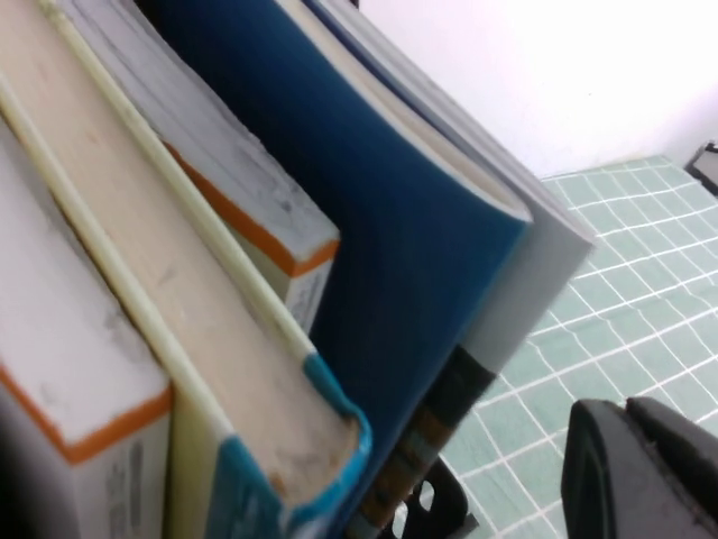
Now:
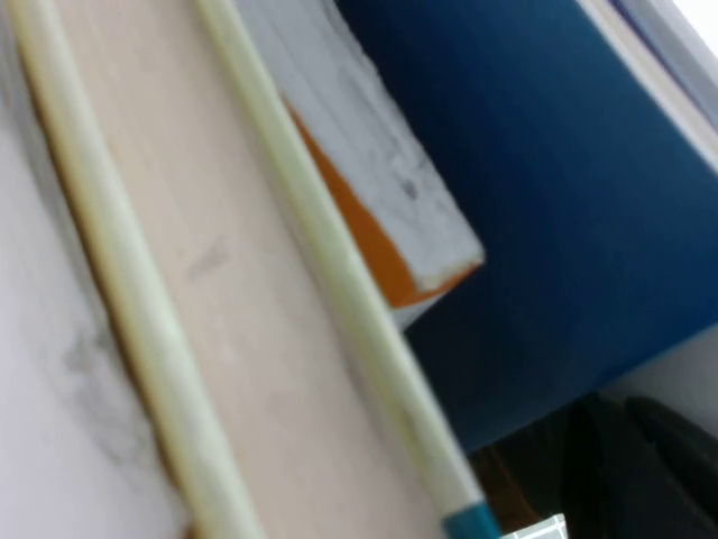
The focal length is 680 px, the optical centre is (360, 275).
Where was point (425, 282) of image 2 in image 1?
[301, 257]
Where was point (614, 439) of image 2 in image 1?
on the gripper
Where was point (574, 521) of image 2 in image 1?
on the gripper
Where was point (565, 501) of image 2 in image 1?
on the gripper
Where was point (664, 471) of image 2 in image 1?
on the gripper
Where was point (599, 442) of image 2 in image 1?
on the gripper
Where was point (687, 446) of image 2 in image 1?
on the gripper
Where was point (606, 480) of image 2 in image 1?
on the gripper
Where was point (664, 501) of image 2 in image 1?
on the gripper
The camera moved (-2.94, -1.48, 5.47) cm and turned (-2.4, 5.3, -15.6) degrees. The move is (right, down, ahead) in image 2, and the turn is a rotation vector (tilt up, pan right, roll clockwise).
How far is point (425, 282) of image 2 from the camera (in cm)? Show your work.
In image 1: (301, 257)
Lens distortion: small
Without the rotation = (301, 257) rotated by (2.4, -5.3, 15.6) degrees = (249, 204)
Shift in x = 249 - 425 = -176 px
Pixels from centre = 249 - 360 = -111 px
Depth = (focal length · move right - pixels from centre · move ahead) / shift = (680 · (-2.94) - (-111) · 5.47) / (-176) = (-1999.2 - (-607.17)) / (-176) = -1392.03 / (-176) = 7.9 cm
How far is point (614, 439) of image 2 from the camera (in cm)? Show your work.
In image 1: it moves with the camera, so can't triangulate
Depth by eye ≈ 9.7 cm
